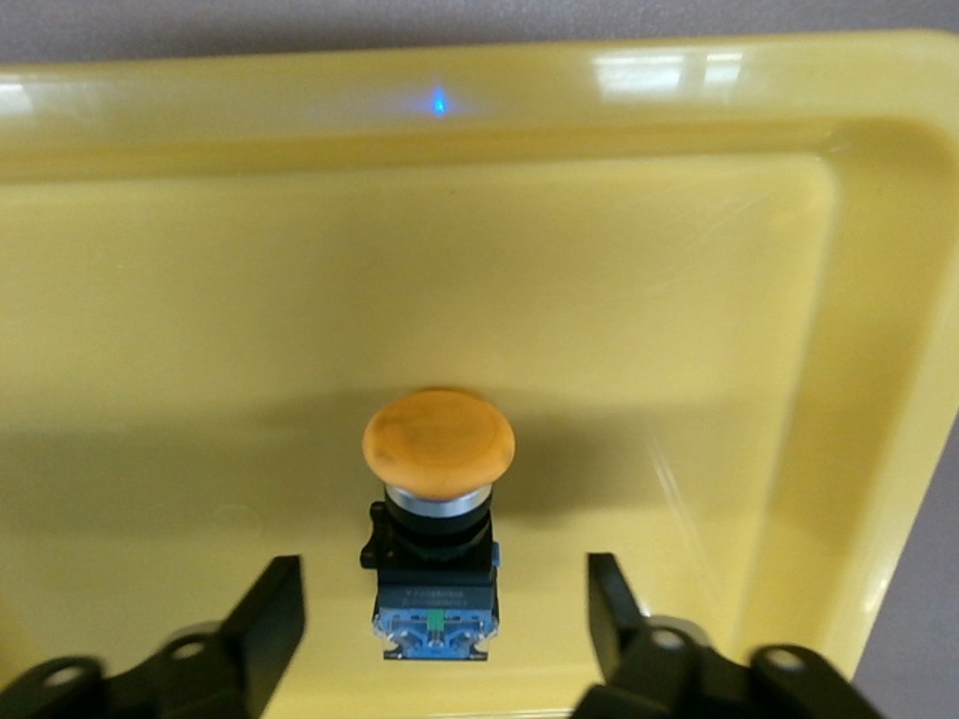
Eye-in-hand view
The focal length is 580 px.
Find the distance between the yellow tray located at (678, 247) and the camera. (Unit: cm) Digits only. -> 15
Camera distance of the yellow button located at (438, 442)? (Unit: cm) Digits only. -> 15
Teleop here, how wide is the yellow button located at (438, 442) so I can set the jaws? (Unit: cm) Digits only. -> 4
